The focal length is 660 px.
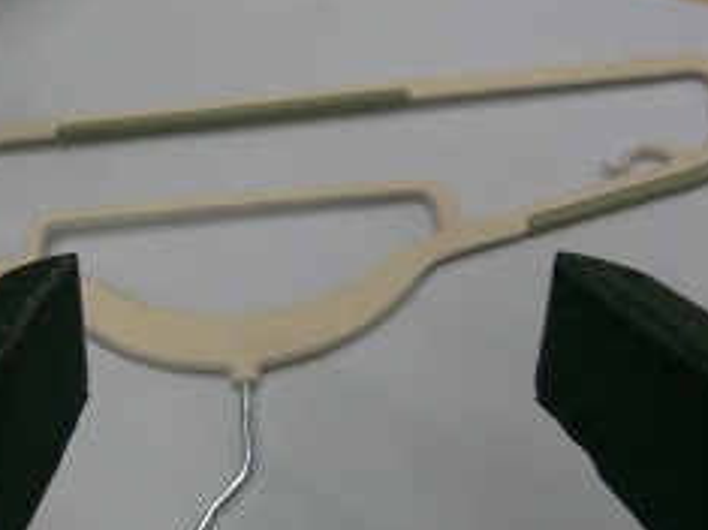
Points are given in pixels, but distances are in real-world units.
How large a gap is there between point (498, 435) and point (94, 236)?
0.500 feet

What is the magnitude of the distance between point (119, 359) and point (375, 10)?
220mm

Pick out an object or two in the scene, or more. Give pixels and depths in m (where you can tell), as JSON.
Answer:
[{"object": "hook", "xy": [227, 492], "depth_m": 0.175}, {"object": "hanger", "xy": [248, 335]}]

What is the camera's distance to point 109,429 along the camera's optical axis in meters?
0.186

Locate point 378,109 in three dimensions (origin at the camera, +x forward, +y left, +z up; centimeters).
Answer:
(27.8, -0.9, 6.5)

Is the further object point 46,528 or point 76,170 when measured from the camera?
point 76,170

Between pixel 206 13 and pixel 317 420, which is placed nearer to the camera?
pixel 317 420

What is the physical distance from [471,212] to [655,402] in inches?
6.48

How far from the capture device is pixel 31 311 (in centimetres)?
7.6

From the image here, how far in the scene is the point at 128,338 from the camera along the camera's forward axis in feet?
0.656

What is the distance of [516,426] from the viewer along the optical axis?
193 millimetres

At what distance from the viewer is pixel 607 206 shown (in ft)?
0.797

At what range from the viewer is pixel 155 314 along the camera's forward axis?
20.6 cm

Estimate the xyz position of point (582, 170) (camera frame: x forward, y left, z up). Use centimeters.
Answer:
(25.9, -8.4, 3.6)

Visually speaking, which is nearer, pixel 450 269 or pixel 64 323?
pixel 64 323

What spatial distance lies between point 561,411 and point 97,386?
145 millimetres

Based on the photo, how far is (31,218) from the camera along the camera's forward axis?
0.775ft

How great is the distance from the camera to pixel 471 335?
0.694 feet
